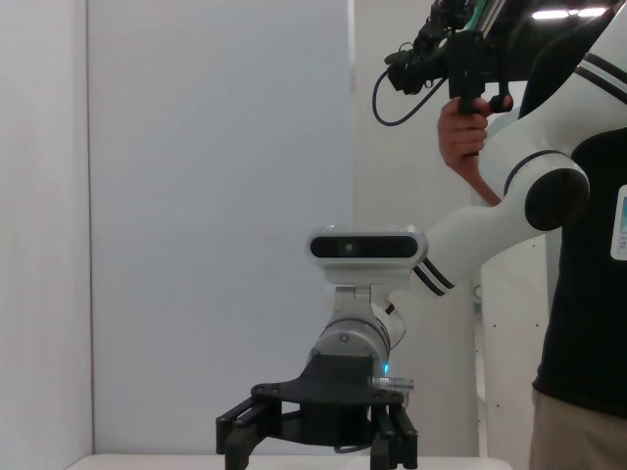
Input: Order pixel (523,305) and pixel (121,19) by distance to the camera: which is closest?
Output: Pixel (121,19).
Input: From the camera's point of view, how much farther is pixel (93,428) than pixel (26,27)? I need it in m.
Output: 0.14 m.
Input: From the camera's point of view, which is nearer: pixel (260,123) or pixel (375,41)?
Output: Pixel (260,123).
